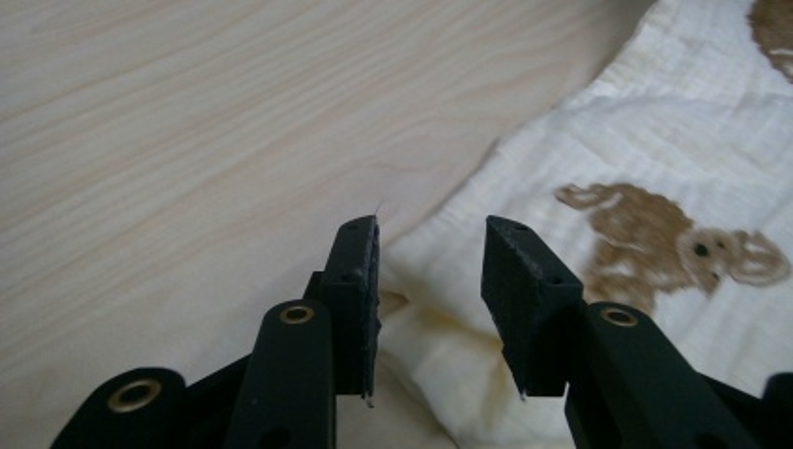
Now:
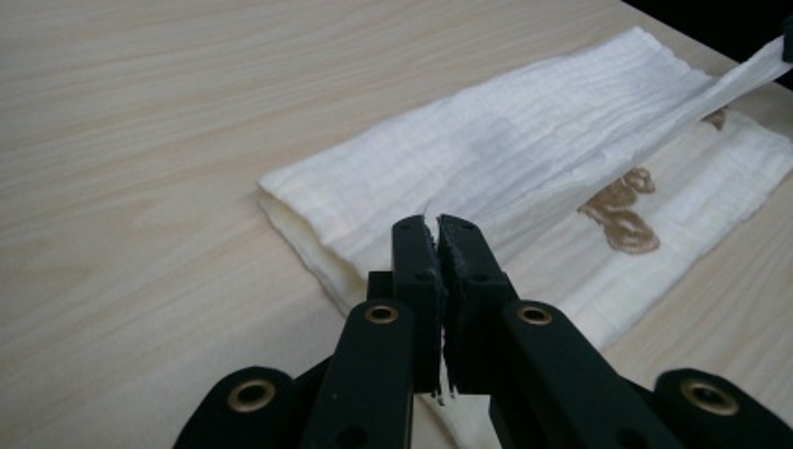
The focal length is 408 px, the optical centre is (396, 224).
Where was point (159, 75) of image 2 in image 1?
[137, 103]
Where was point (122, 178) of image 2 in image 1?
[124, 263]
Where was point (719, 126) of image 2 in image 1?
out of view
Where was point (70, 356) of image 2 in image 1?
out of view
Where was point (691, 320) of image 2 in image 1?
out of view
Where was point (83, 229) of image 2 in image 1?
[92, 344]
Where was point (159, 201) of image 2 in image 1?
[176, 288]
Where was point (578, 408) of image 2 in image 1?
on the gripper
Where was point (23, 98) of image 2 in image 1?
out of view
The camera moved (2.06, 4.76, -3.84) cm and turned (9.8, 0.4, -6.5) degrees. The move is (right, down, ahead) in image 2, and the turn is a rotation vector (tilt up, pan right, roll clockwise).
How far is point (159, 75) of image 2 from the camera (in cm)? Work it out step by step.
Match in image 1: (137, 103)
Lens distortion: small
Corrected for the turn = (137, 103) rotated by (-9.8, -0.4, 6.5) degrees = (155, 148)
Disparity in y = 148 - 75 = 73 px
Pixels from centre = 148 - 224 = -76 px
Depth = (focal length * move down - pixels from centre * move ahead) / disparity = (408 * 4.76 - (-76) * (-3.84)) / 73 = (1942.08 - 291.84) / 73 = 1650.24 / 73 = 22.6 cm
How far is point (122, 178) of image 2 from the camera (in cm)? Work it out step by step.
Match in image 1: (124, 263)
Lens distortion: small
Corrected for the turn = (124, 263) rotated by (-9.8, -0.4, 6.5) degrees = (106, 303)
Disparity in y = 303 - 178 = 125 px
Pixels from centre = 303 - 224 = 79 px
Depth = (focal length * move down - pixels from centre * move ahead) / disparity = (408 * 4.76 - 79 * (-3.84)) / 125 = (1942.08 - (-303.36)) / 125 = 2245.44 / 125 = 18.0 cm
